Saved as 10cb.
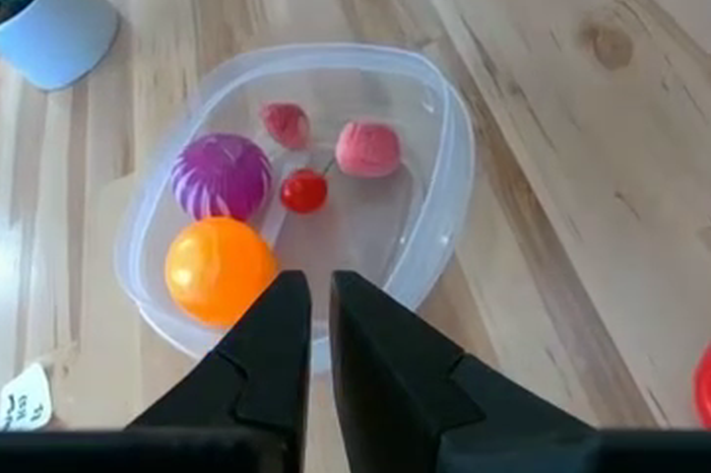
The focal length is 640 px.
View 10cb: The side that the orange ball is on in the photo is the left.
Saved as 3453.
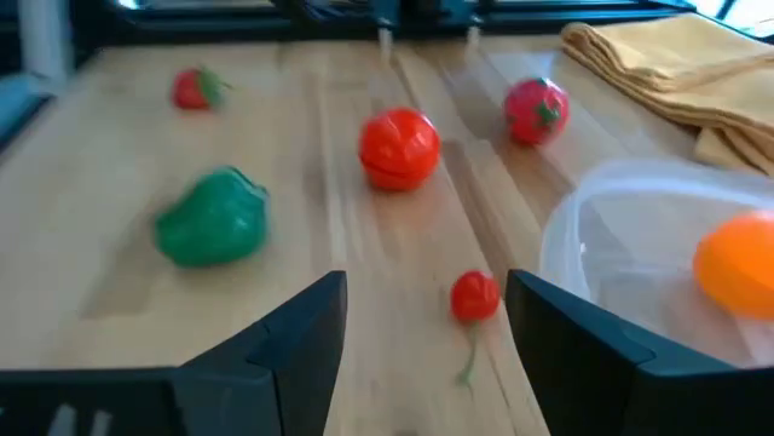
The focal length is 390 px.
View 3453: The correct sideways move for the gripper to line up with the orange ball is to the right.
